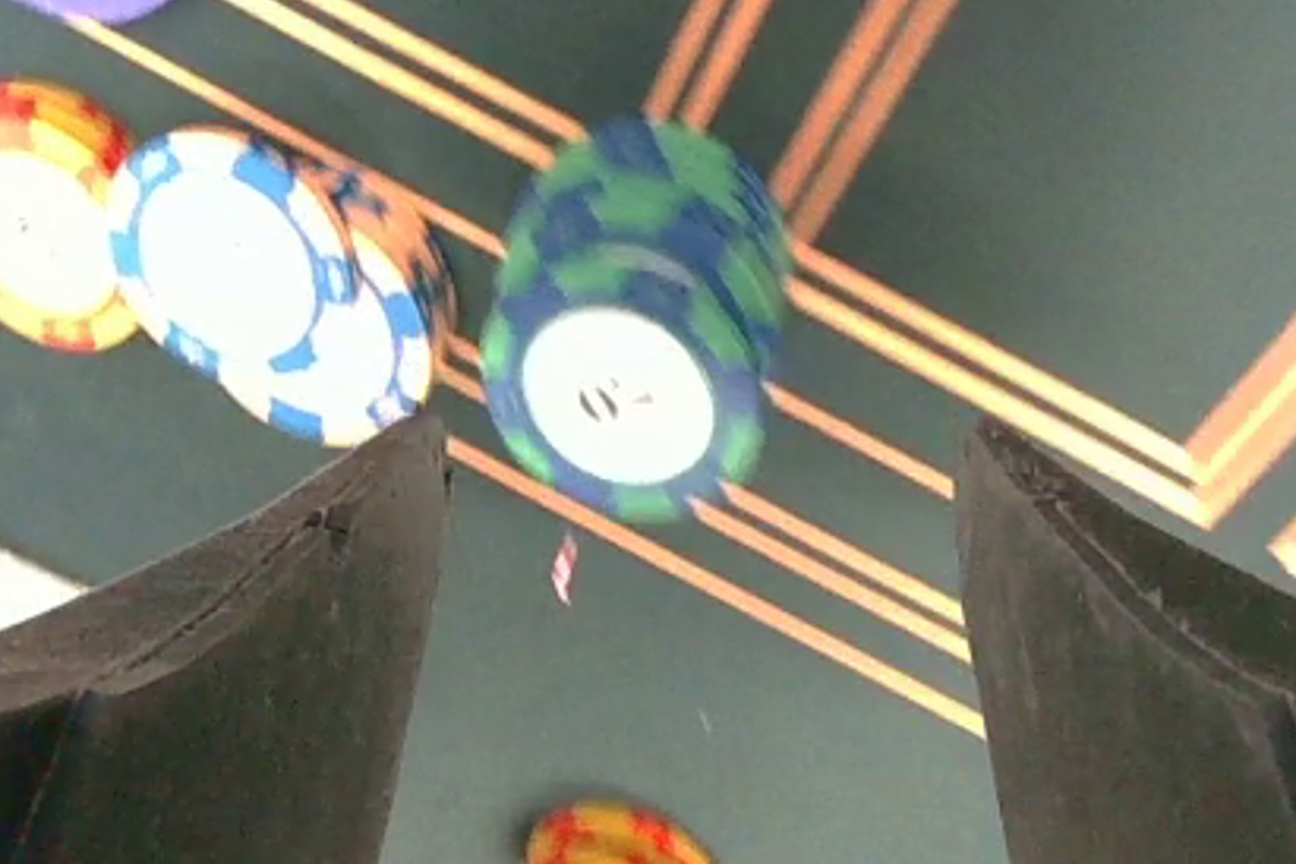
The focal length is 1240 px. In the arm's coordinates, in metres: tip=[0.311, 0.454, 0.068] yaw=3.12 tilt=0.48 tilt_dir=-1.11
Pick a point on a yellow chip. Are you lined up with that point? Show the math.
Yellow chip: at (23, 162)
Where the gripper would land: (726, 380)
Error right in the picture ≈ -0.112 m
Error up in the picture ≈ 0.018 m
Picture right, in the arm's axes = (cos(yaw), sin(yaw)) = (cos(3.12), sin(3.12)) = (-1.000, 0.022)
Picture up, in the arm's axes = (-sin(yaw), cos(yaw)) = (-0.022, -1.000)
Move = error right × picture right + error up × picture up = -0.112 × (-1.000, 0.022) + 0.018 × (-0.022, -1.000) = (0.112, -0.020) m
New position = tip + move = (0.311, 0.454) + (0.112, -0.020) = (0.423, 0.434) m
Distance to move = √(0.112² + (-0.020)²) = 0.114 m
Lined up (within 0.02 m)? 0.114 ≥ 0.02, so no
